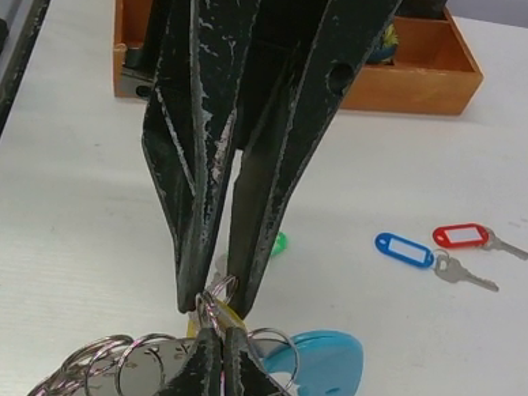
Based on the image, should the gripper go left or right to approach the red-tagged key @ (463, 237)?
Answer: Right.
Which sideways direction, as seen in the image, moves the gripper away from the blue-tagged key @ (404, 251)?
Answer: Left.
